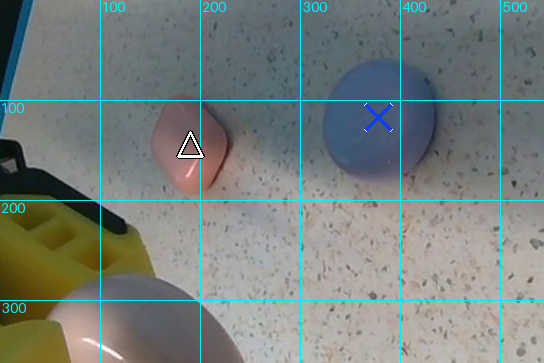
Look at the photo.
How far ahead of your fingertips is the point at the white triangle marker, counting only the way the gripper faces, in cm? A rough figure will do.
Approx. 21 centimetres
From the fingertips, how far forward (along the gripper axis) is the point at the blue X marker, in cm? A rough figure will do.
Approx. 13 centimetres
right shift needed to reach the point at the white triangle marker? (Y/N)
N
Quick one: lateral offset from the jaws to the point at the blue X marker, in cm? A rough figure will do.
Right: 3 centimetres
